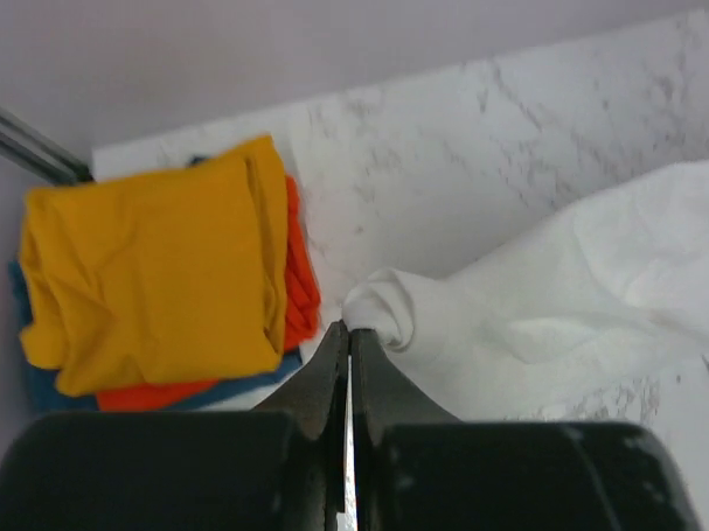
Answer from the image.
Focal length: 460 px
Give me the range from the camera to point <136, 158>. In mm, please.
532
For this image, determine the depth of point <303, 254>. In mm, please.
467
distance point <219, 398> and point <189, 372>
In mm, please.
61
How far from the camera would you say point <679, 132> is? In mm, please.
486
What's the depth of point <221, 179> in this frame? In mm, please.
410
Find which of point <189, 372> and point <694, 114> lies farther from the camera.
point <694, 114>
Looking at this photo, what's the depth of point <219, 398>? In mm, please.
442
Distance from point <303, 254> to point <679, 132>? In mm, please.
422
